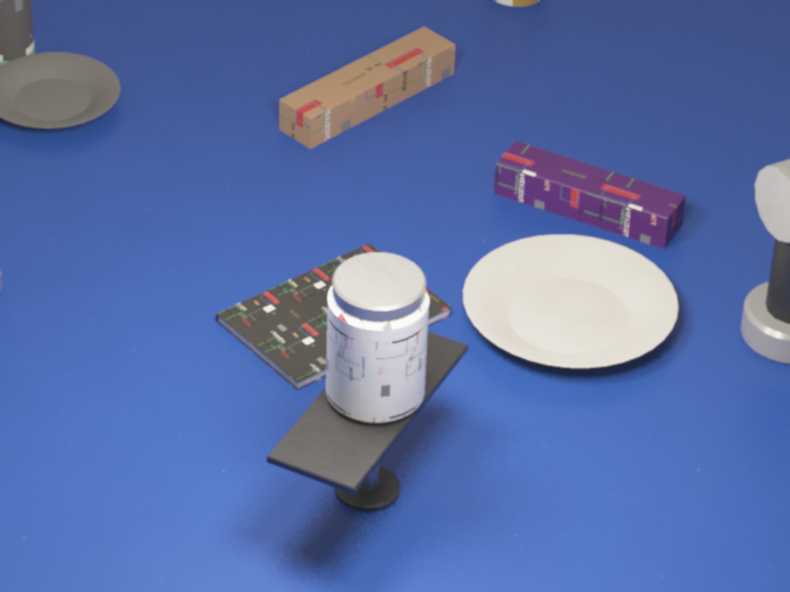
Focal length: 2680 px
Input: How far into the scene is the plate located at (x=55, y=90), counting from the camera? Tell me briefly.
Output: 2.84 meters.
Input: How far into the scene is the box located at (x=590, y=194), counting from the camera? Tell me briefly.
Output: 2.67 meters.
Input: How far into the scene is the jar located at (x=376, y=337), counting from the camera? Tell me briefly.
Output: 2.21 meters.
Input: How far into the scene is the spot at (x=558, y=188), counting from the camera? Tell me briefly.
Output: 2.68 meters.
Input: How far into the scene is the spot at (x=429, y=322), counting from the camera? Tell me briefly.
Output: 2.55 meters.
